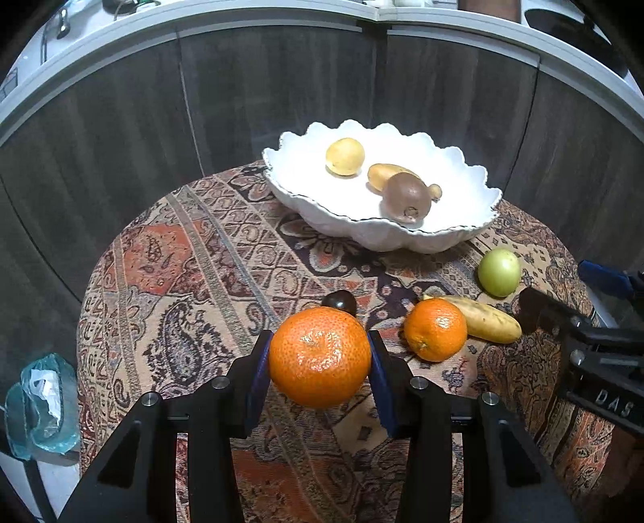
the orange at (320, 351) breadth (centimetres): 4.1
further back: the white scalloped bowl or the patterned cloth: white scalloped bowl
